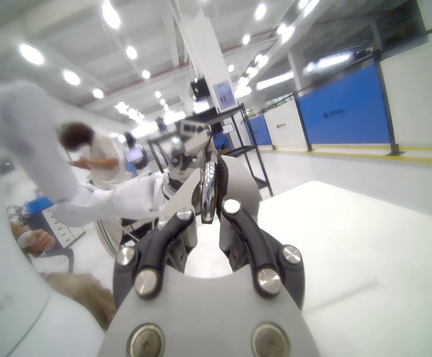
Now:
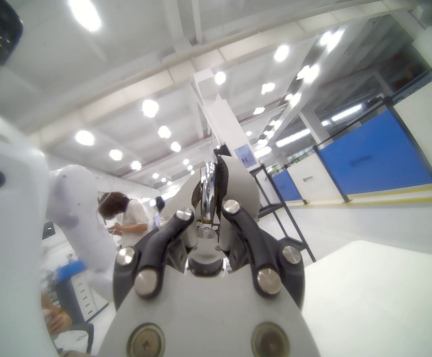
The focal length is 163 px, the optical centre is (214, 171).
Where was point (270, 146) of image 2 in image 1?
[251, 87]
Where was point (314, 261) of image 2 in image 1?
[272, 195]
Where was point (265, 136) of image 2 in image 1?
[247, 74]
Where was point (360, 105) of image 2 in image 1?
[349, 55]
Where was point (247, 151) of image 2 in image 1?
[227, 90]
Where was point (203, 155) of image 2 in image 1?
[178, 89]
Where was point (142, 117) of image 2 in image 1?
[102, 30]
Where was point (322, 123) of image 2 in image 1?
[308, 68]
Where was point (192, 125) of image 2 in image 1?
[166, 48]
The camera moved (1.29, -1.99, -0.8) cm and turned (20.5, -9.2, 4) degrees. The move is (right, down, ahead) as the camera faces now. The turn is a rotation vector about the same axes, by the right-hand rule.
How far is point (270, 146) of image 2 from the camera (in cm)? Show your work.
In image 1: (251, 87)
Lens distortion: small
Without the rotation = (251, 87) rotated by (-20.5, 9.2, -4) degrees = (270, 147)
Shift in y = 147 - 146 = 1 px, too small to triangulate
Estimated depth ≈ 730.1 cm
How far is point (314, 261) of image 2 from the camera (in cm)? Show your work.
In image 1: (272, 195)
Lens distortion: small
Without the rotation = (272, 195) rotated by (-20.5, 9.2, -4) degrees = (318, 260)
Shift in x = 318 - 314 = 4 px, too small to triangulate
Estimated depth ≈ 119.1 cm
